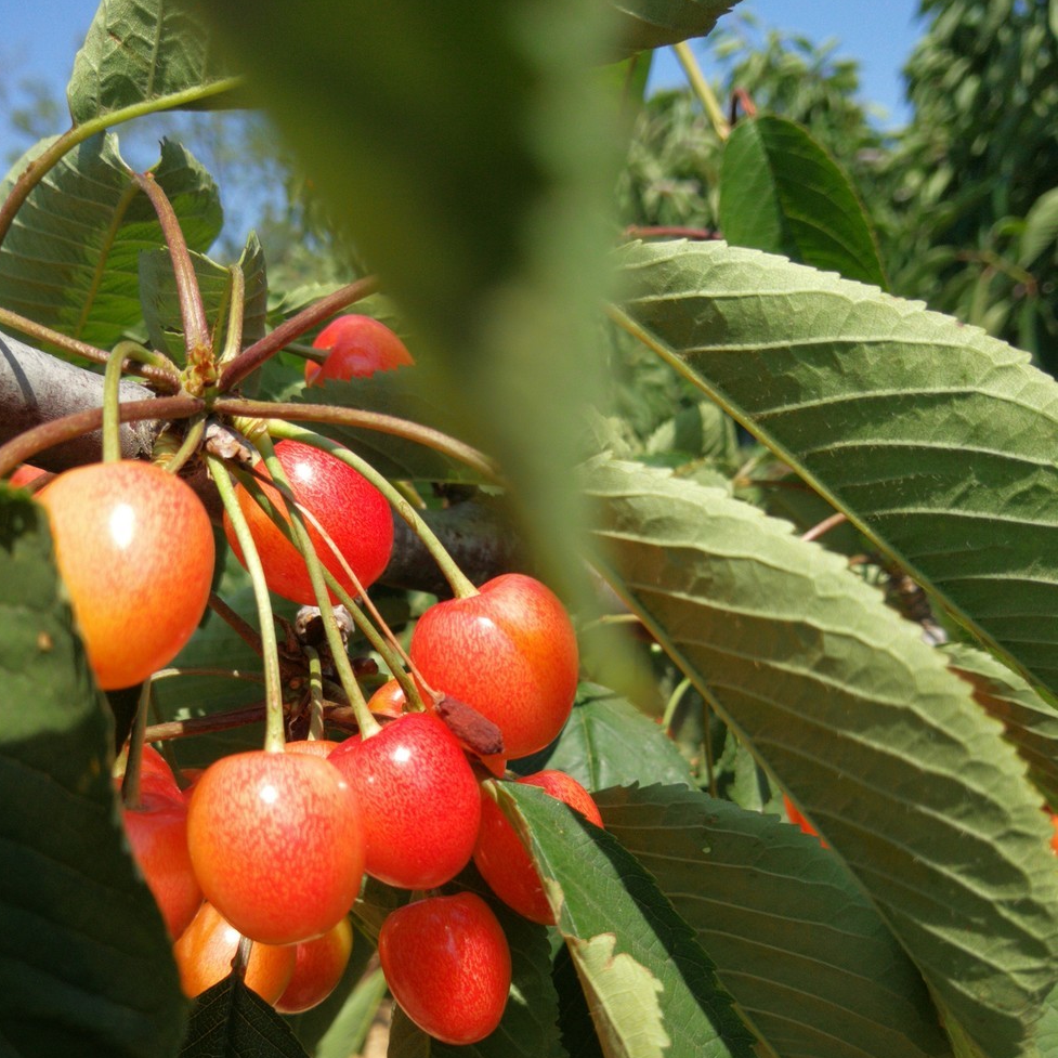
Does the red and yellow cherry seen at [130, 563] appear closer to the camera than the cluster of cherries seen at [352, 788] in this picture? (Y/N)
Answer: Y.
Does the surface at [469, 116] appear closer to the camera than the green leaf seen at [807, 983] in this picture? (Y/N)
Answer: Y.
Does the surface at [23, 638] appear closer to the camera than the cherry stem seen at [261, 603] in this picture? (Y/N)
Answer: Y.
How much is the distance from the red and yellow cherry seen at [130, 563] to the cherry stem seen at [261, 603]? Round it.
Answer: 3 centimeters.
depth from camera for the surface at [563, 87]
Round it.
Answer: 7 centimeters.
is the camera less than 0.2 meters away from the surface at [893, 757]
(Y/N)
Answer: Y.
